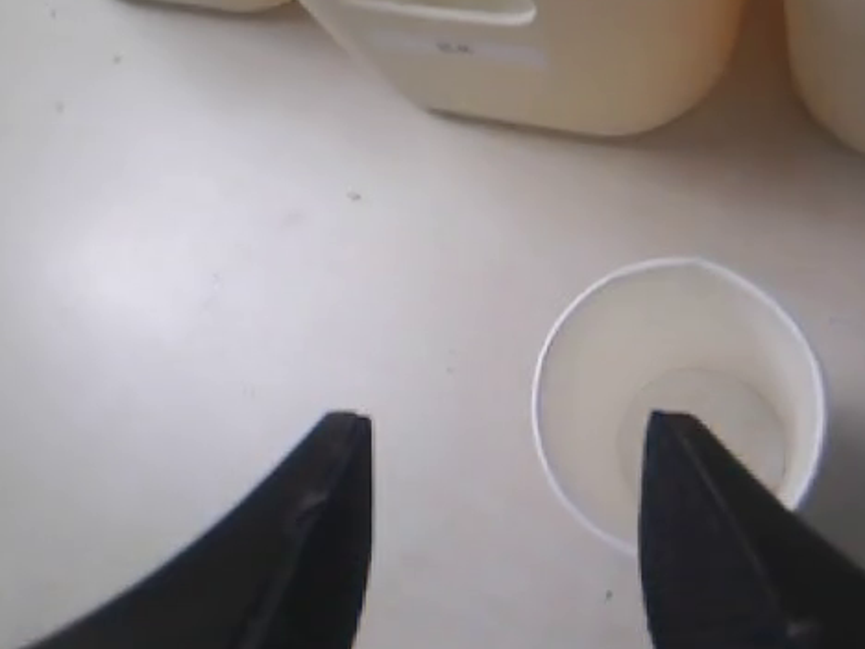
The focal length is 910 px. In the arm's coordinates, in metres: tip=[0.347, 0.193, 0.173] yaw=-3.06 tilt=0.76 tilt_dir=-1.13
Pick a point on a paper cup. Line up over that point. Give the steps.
Paper cup: at (671, 335)
Going straight down, the gripper lands at: (686, 529)
Gap right in the image: about 0.001 m
Gap up in the image: about 0.058 m
Image right, in the arm's axes = (cos(yaw), sin(yaw)) = (cos(-3.06), sin(-3.06)) = (-0.997, -0.082)
Image up, in the arm's axes = (-sin(yaw), cos(yaw)) = (0.082, -0.997)
Move = gap right * image right + gap up * image up = 0.001 * (-0.997, -0.082) + 0.058 * (0.082, -0.997) = (0.004, -0.058) m
Goal = tip + move = (0.347, 0.193) + (0.004, -0.058) = (0.351, 0.135) m
Distance to move = sqrt(0.004^2 + (-0.058)^2) = 0.058 m
Already lined up (within 0.02 m)? 0.058 >= 0.02, so no
